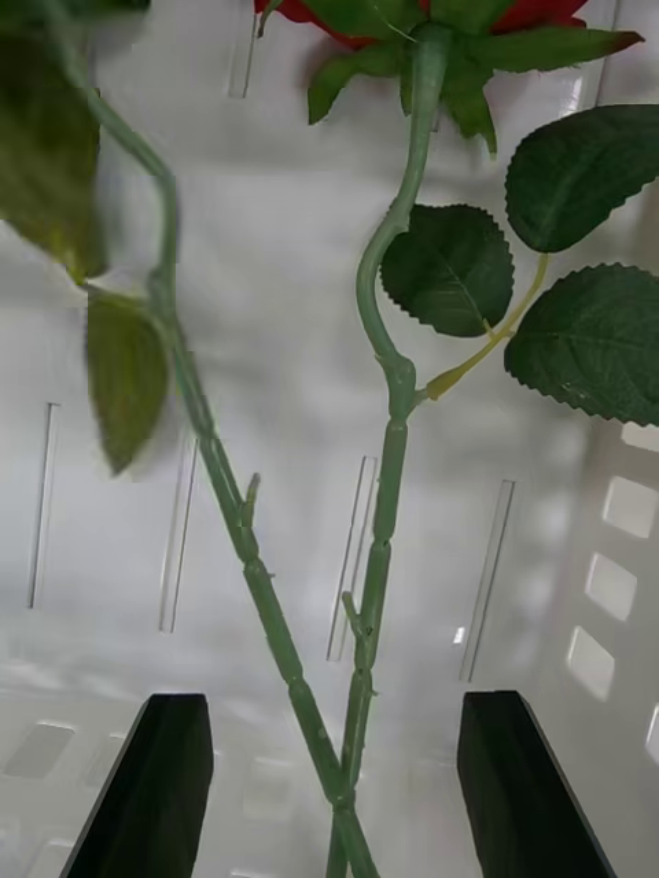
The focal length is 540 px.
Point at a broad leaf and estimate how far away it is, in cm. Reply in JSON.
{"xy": [459, 269], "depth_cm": 14.1}
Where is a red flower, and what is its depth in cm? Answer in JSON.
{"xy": [522, 14], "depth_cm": 13.0}
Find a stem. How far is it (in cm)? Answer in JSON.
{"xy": [431, 50], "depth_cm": 12.6}
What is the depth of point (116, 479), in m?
0.184
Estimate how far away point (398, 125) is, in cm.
16.6
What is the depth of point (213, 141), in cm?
16.8
